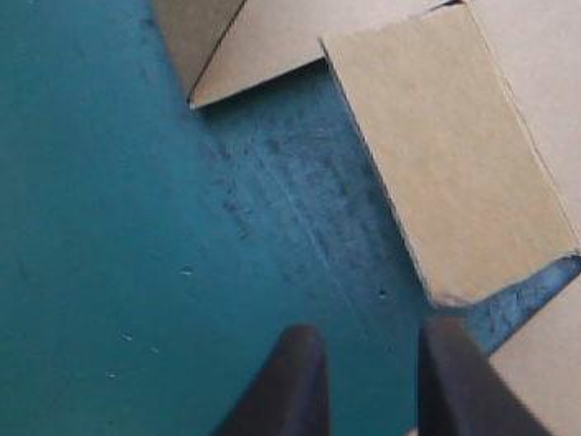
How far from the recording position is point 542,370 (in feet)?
0.91

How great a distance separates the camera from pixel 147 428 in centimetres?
29.2

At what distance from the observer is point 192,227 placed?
0.30 m

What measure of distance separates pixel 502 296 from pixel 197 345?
4.25 inches

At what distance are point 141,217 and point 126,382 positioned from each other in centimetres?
5.8

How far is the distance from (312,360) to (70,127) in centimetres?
22.6

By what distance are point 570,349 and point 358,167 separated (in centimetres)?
9.6

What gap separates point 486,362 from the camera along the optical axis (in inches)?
3.94

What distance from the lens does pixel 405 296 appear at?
0.28m

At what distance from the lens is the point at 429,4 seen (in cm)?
29.5

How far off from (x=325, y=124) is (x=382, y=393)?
0.318 feet

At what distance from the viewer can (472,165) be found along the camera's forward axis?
0.29 m

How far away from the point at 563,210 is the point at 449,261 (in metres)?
0.04

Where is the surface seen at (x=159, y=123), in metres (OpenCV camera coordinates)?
(-0.048, -0.035, 0.304)

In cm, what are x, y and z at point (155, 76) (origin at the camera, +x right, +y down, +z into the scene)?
(-5.0, -5.3, 30.6)

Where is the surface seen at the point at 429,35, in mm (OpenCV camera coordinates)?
(51, -67, 292)

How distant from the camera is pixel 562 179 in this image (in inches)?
11.09

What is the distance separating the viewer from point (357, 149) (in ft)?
0.96
